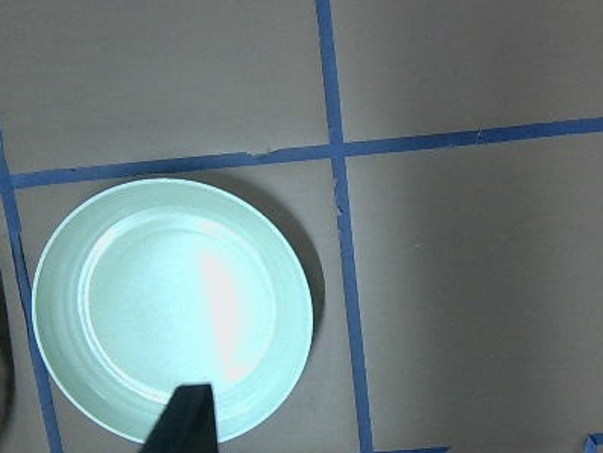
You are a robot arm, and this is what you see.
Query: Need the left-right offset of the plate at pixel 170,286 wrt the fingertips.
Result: Something like 16.7 centimetres to the left.
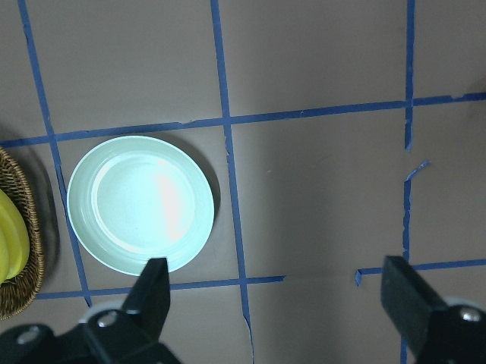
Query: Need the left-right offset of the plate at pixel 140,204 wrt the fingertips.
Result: Something like 16.9 centimetres to the left.
